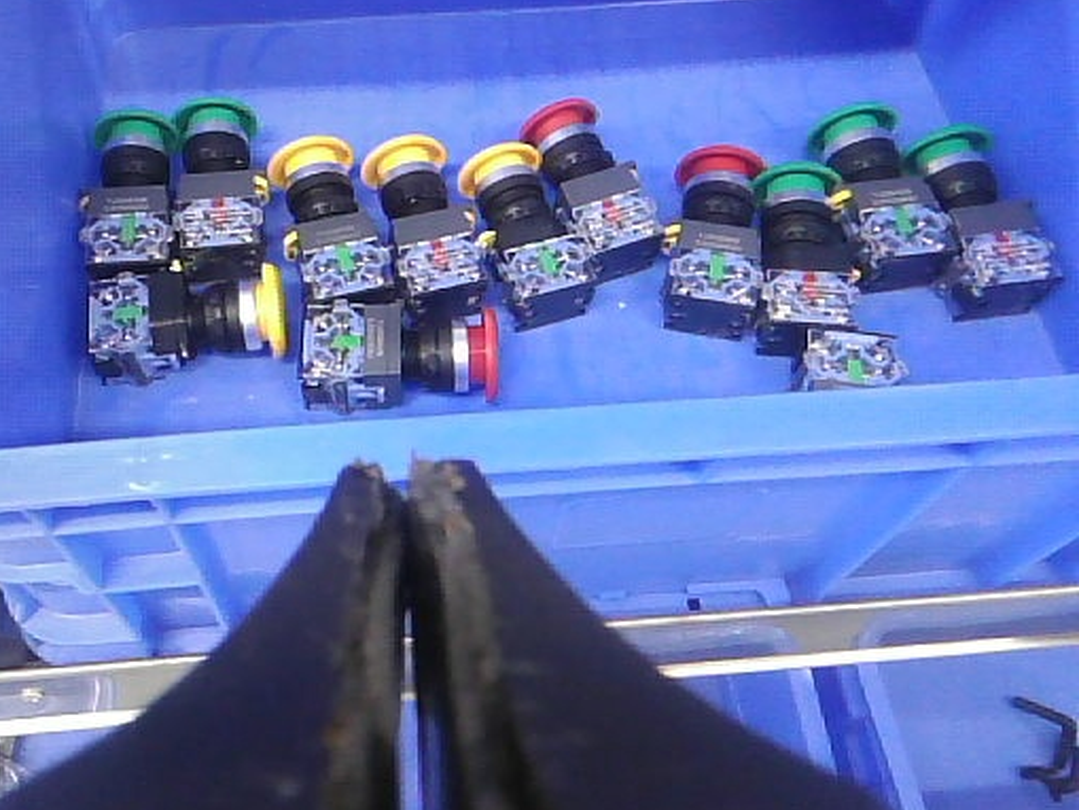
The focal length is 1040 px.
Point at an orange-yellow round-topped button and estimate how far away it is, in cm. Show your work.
Location: (511, 153)
Endpoints: (459, 180), (535, 149)
Size in pixels = √((535 - 459)² + (180 - 149)²) = 82 px
Real size ≈ 3.5 cm
Distance = focal length · real size / size in pixels = 1040 · 3.5 / 82 = 44.4 cm
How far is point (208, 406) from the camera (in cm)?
41.3
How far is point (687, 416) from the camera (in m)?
0.240
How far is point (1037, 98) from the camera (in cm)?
42.7
